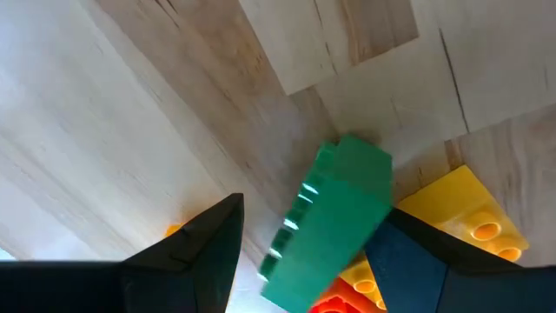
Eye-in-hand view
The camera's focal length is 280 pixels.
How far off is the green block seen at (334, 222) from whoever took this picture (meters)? 0.087 meters.
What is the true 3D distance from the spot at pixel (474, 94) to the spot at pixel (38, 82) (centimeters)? 15.3 centimeters.
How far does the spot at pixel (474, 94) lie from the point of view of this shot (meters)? 0.093 meters.
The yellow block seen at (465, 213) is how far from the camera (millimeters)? 97 millimeters.
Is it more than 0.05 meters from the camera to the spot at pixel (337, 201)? Yep.
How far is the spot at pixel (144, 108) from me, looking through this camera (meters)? 0.104 meters.
